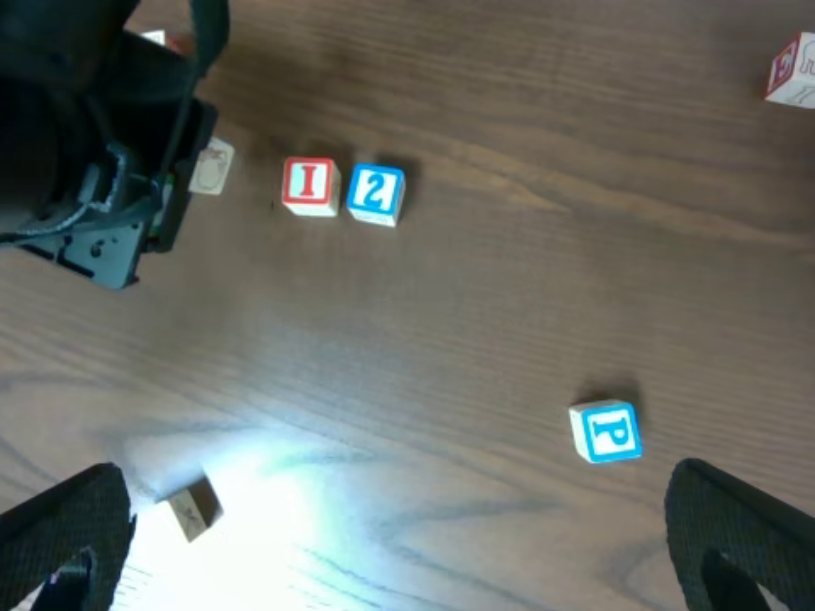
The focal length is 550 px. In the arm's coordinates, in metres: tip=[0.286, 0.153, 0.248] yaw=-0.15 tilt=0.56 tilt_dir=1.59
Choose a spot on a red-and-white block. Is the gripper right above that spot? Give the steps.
Red-and-white block: at (309, 192)
Where the gripper would land: (432, 409)
Error right in the picture ~ -0.075 m
Error up in the picture ~ 0.132 m
Picture right, in the arm's axes = (cos(yaw), sin(yaw)) = (cos(-0.15), sin(-0.15)) = (0.989, -0.149)
Picture up, in the arm's axes = (-sin(yaw), cos(yaw)) = (0.149, 0.989)
Move = error right * picture right + error up * picture up = -0.075 * (0.989, -0.149) + 0.132 * (0.149, 0.989) = (-0.055, 0.142) m
Target = tip + move = (0.286, 0.153) + (-0.055, 0.142) = (0.231, 0.295) m
Distance to move = sqrt((-0.055)**2 + 0.142**2) = 0.152 m
Lined up (within 0.02 m)? 0.152 >= 0.02, so no
